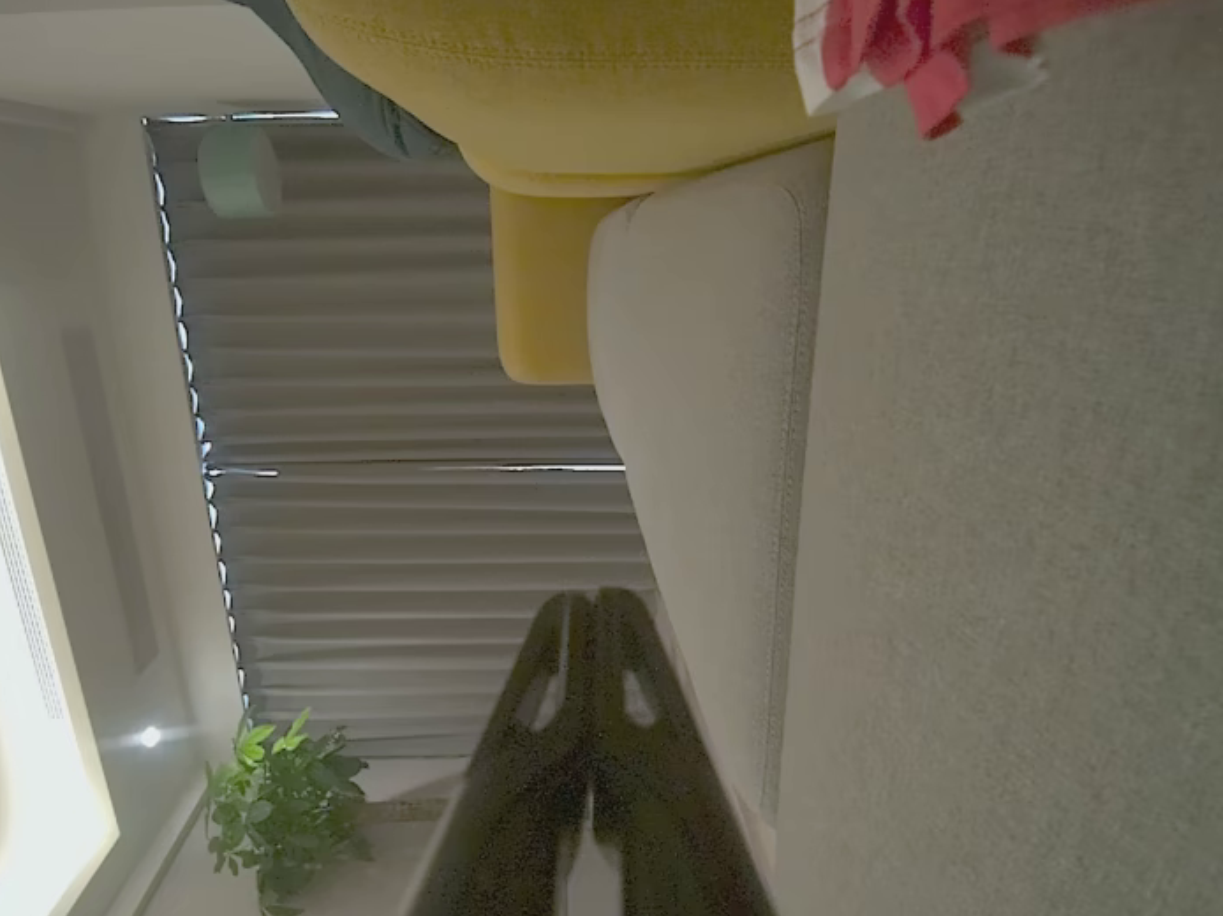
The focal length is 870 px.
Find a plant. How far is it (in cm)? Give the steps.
Position in the image: (289, 798)
Opposite edges: (215, 863), (351, 758)
Span in pixels = sqrt((351 - 215)**2 + (863 - 758)**2) = 172 px
Actual span ~ 73.3 cm
Distance from the camera = focal length * actual span / span in pixels = 870 * 73.3 / 172 = 370.8 cm
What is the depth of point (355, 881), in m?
3.671
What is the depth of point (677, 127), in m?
0.606
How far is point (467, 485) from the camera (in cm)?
401.5
